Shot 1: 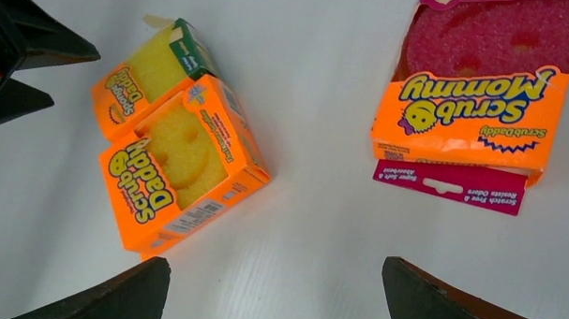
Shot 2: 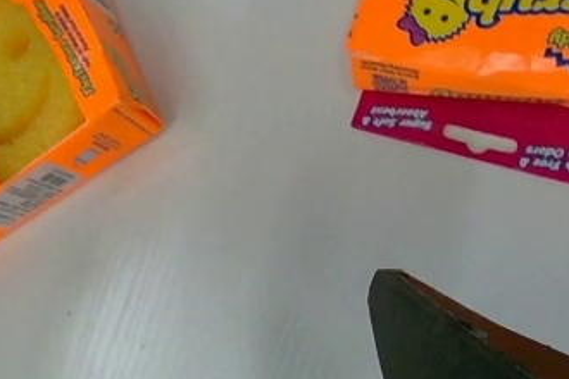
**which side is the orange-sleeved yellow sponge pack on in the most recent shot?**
left

